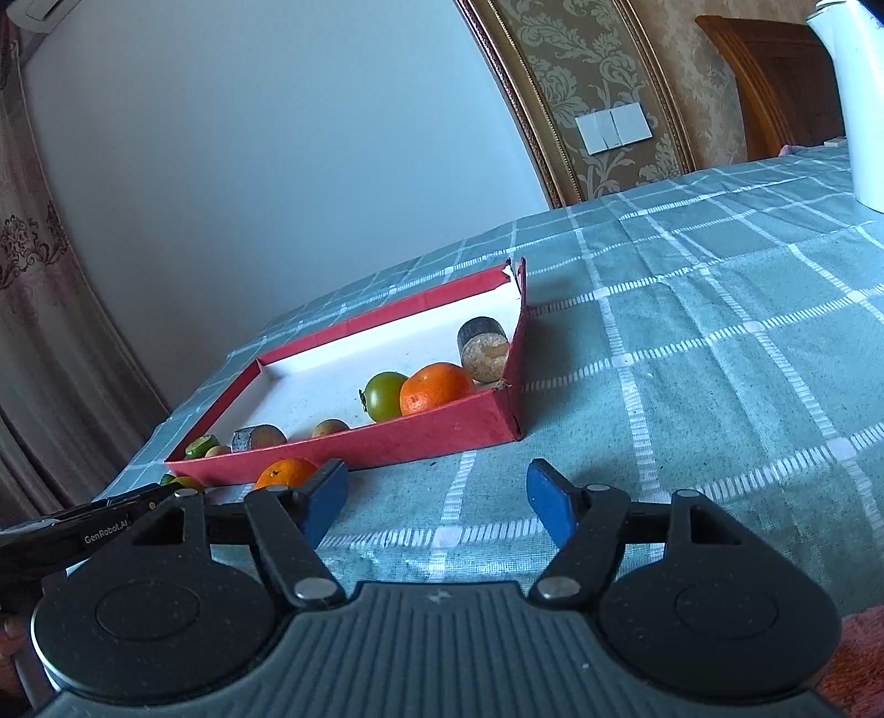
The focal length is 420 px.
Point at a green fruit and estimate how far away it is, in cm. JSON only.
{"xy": [379, 397], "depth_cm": 25.9}
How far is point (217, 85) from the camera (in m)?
0.730
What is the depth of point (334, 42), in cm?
69.6
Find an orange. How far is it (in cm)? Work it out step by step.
Location: (443, 382)
Edges: (399, 397), (467, 373)
Apparent span = √((467 - 399)² + (397 - 373)²) = 72 px
True span ≈ 4.1 cm
Depth = focal length × true span / apparent span = 420 × 4.1 / 72 = 23.9 cm
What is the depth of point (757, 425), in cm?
14.1
